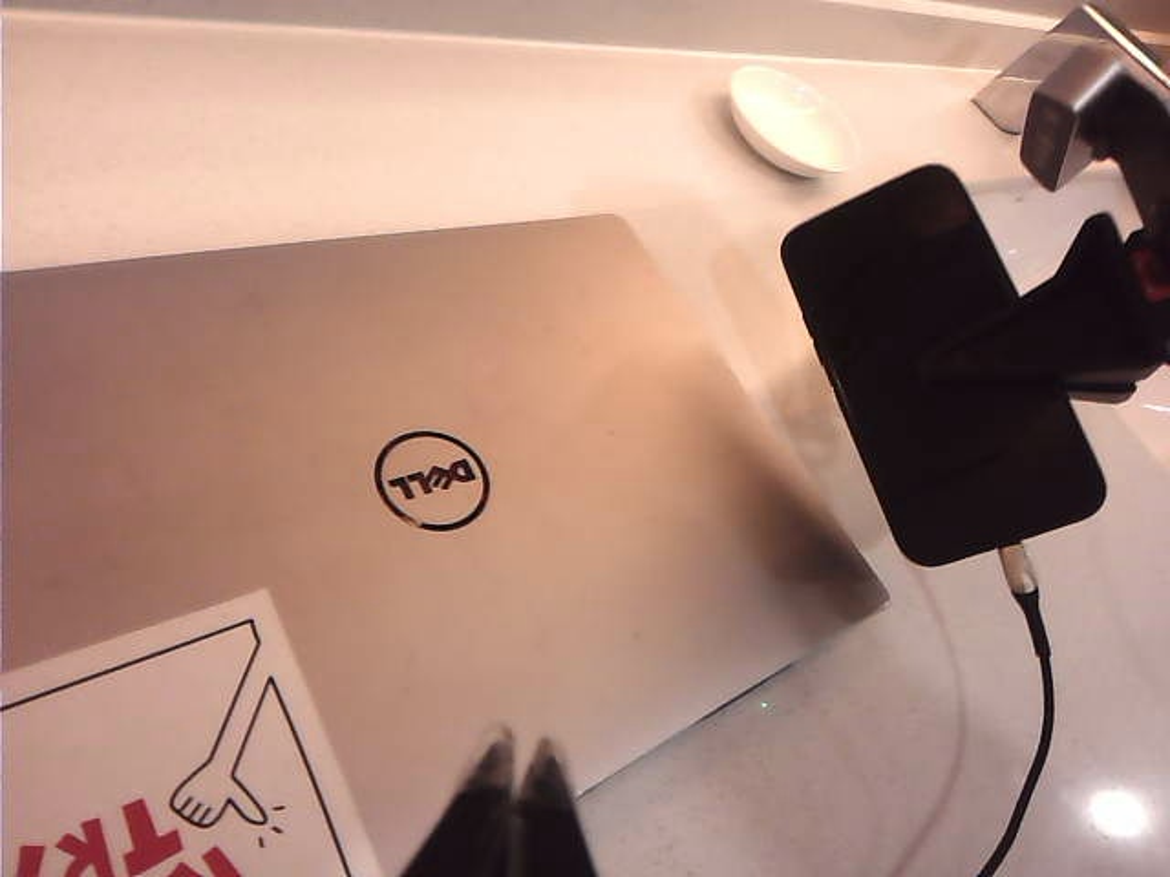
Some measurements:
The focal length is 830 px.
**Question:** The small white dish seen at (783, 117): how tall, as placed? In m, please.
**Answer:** It's 0.017m tall.

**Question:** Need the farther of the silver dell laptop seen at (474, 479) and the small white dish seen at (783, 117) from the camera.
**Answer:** My answer is the small white dish.

